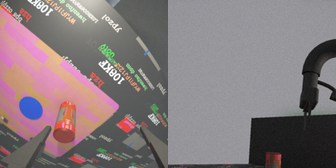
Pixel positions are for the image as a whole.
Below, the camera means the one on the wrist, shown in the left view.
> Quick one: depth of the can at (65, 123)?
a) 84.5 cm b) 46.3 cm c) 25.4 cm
c
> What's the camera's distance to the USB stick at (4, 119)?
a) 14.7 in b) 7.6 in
a
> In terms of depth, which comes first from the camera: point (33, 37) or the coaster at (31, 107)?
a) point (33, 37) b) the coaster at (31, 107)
a
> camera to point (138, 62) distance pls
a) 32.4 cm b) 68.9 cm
a
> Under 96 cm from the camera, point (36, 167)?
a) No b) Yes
b
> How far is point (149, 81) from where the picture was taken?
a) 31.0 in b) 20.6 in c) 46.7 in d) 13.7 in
d
